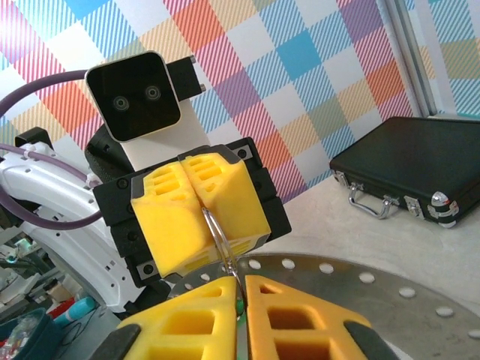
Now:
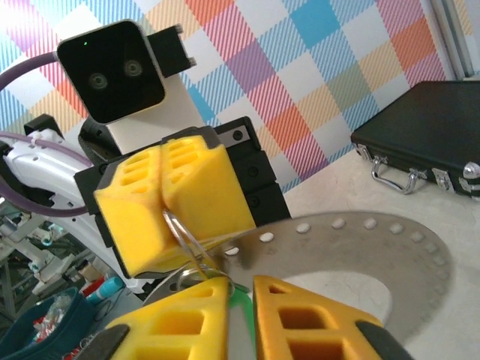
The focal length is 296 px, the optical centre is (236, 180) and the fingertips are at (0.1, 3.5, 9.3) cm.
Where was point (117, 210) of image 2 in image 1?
[156, 215]
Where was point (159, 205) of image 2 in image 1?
[200, 210]
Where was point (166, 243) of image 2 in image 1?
[206, 241]
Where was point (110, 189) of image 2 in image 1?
[146, 198]
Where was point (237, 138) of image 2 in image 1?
[242, 156]
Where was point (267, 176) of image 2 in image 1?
[269, 190]
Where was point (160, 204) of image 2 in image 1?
[200, 208]
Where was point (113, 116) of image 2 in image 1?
[132, 135]
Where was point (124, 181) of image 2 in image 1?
[157, 191]
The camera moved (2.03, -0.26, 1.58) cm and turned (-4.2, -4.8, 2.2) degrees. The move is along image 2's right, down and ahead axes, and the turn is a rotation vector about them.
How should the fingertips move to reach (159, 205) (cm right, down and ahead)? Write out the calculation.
Match in image 1: (200, 210)
Lens distortion: small
With the camera's turn undone = (200, 210) rotated by (4.2, 4.8, -2.2) degrees = (226, 189)
Parallax in x = 226 - 159 = 67 px
Pixels from centre = 226 - 236 = -10 px
Depth = (focal length * move right - pixels from centre * move ahead) / parallax = (296 * 2.03 - (-10) * 1.58) / 67 = (600.88 - (-15.8)) / 67 = 616.68 / 67 = 9.2 cm
Right of the camera = (x - centre x) * depth / focal length = (159 - 236) * 9.2 / 296 = -2.4 cm
Down from the camera = (y - centre y) * depth / focal length = (205 - 180) * 9.2 / 296 = 0.8 cm
Offset = (right, down, depth) - fingertips = (-2.4, 0.8, 9.2) - (0.1, 3.5, 9.3) = (-2.5, -2.7, -0.1) cm
Would closing now pinch that exact spot? no
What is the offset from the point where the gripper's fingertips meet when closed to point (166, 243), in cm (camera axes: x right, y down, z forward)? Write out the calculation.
Match in image 1: (206, 241)
Lens distortion: small
With the camera's turn undone = (206, 241) rotated by (4.2, 4.8, -2.2) degrees = (233, 219)
Parallax in x = 233 - 166 = 67 px
Pixels from centre = 233 - 236 = -3 px
Depth = (focal length * move right - pixels from centre * move ahead) / parallax = (296 * 2.03 - (-3) * 1.58) / 67 = (600.88 - (-4.74)) / 67 = 605.62 / 67 = 9.0 cm
Right of the camera = (x - centre x) * depth / focal length = (166 - 236) * 9.0 / 296 = -2.1 cm
Down from the camera = (y - centre y) * depth / focal length = (243 - 180) * 9.0 / 296 = 1.9 cm
Offset = (right, down, depth) - fingertips = (-2.1, 1.9, 9.0) - (0.1, 3.5, 9.3) = (-2.2, -1.6, -0.3) cm
Would closing now pinch that exact spot? maybe
